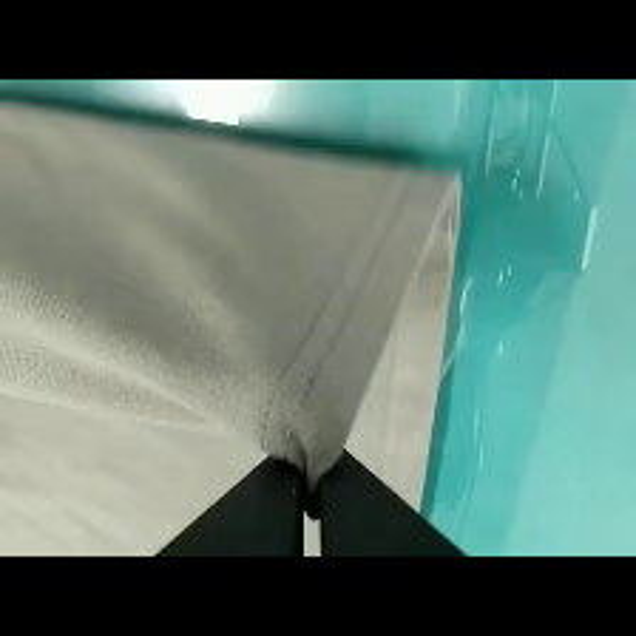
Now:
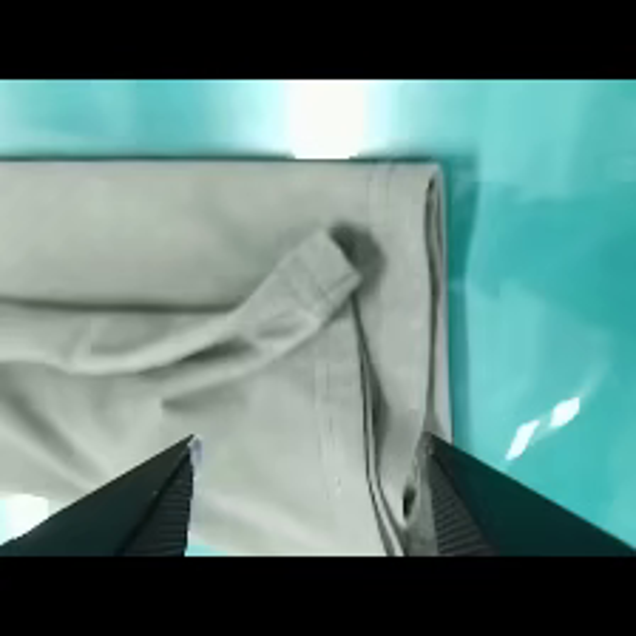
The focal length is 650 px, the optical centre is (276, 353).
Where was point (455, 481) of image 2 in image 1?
on the gripper
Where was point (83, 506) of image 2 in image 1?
on the gripper
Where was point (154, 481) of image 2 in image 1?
on the gripper
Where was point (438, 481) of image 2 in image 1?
on the gripper
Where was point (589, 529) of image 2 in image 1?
on the gripper
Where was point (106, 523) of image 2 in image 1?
on the gripper
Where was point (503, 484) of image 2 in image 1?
on the gripper
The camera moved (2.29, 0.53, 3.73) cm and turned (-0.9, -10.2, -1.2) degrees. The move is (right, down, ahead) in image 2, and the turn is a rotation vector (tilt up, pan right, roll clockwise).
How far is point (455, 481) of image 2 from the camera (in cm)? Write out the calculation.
Same point in image 1: it moves with the camera, so can't triangulate
Estimated depth ≈ 13.9 cm
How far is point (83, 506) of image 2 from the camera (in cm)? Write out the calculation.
Same point in image 1: it moves with the camera, so can't triangulate
Estimated depth ≈ 12.5 cm
